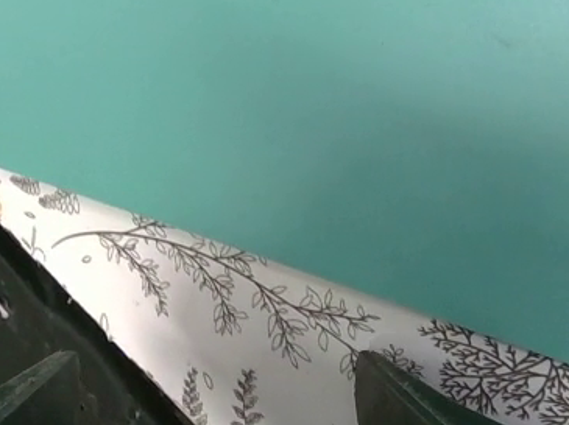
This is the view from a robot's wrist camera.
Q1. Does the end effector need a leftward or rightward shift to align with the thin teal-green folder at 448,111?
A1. Right.

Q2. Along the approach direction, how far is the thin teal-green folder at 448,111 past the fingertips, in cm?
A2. 3.3 centimetres.

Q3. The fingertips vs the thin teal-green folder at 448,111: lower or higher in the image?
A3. Lower.

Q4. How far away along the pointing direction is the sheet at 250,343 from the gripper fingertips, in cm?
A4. 1.7 centimetres.

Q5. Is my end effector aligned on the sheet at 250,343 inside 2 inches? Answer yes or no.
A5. Yes.

